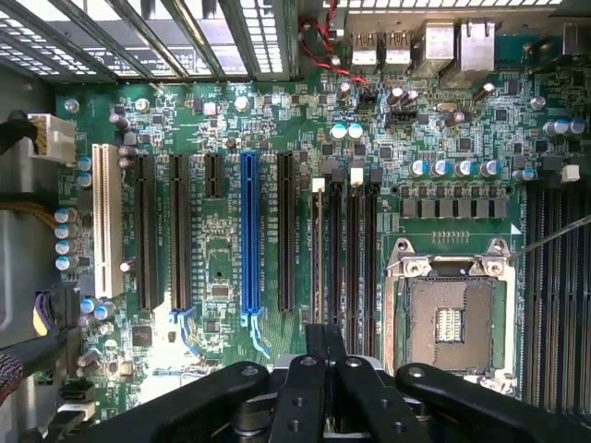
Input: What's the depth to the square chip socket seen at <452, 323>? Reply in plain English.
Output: I'd estimate 8.3 in.
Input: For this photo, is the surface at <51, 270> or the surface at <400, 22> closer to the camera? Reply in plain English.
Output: That would be the surface at <400, 22>.
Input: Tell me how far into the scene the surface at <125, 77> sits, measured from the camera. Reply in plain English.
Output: About 8.0 in from the camera.
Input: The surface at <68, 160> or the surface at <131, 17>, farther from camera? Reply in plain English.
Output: The surface at <68, 160> is further.
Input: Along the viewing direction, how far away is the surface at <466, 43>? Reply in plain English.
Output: Approximately 7.0 in.
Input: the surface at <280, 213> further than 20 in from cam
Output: no
